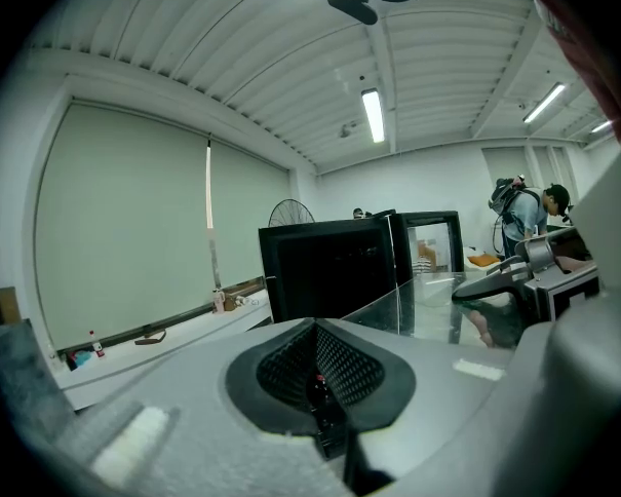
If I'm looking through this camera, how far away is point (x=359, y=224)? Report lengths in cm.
40.9
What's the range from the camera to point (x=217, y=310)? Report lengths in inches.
59.2
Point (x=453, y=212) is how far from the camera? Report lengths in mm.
476
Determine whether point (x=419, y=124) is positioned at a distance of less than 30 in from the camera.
nope
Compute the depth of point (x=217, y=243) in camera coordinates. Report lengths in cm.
171.6
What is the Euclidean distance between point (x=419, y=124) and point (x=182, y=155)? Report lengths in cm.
386.0
